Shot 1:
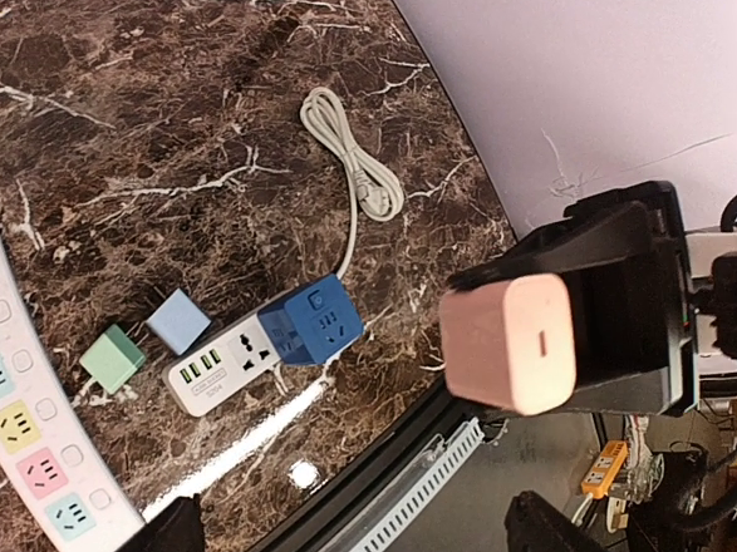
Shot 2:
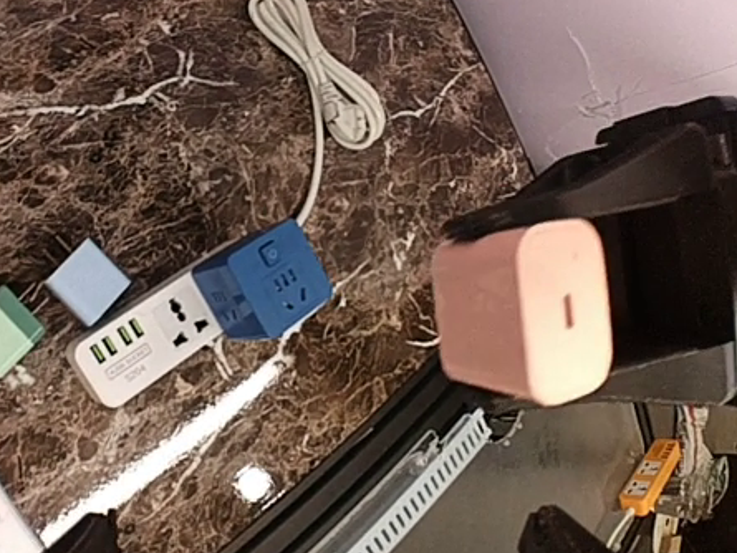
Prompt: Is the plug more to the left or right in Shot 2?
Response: Right.

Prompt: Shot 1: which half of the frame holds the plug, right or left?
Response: Right.

